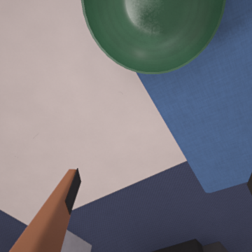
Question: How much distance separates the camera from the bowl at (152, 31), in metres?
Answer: About 0.299 metres.

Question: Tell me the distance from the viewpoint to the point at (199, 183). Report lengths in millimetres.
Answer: Its depth is about 1386 millimetres.

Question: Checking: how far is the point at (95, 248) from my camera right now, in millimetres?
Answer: It's roughly 1997 millimetres from the lens.

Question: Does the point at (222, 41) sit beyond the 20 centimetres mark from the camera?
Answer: yes

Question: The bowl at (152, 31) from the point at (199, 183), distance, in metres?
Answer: Approximately 1.286 metres.

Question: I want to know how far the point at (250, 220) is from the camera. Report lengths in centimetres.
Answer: Looks like 158.0 centimetres.

